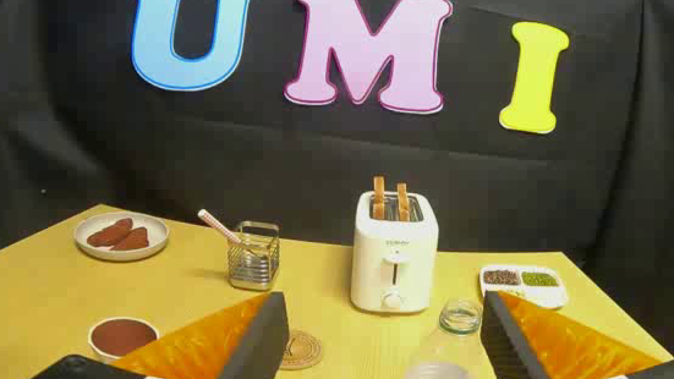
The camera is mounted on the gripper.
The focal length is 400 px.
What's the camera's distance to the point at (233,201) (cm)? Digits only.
91
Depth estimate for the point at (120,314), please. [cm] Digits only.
50
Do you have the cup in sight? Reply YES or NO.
YES.
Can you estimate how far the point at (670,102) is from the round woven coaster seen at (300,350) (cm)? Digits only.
105
